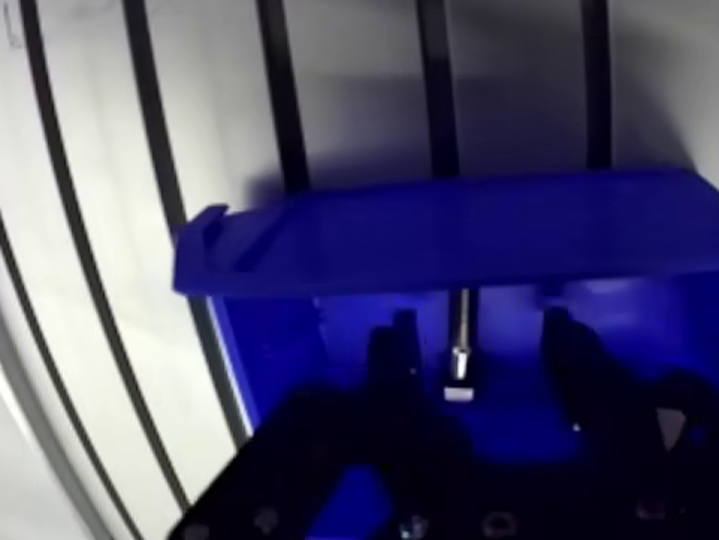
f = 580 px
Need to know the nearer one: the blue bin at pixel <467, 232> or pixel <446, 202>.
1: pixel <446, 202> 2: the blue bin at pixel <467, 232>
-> 2: the blue bin at pixel <467, 232>
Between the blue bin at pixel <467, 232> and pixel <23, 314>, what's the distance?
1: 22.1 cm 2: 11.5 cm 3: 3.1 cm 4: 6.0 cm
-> 1: 22.1 cm
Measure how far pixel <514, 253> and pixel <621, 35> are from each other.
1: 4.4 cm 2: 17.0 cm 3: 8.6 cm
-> 3: 8.6 cm
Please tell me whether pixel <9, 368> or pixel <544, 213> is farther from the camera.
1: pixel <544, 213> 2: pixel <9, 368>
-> 2: pixel <9, 368>
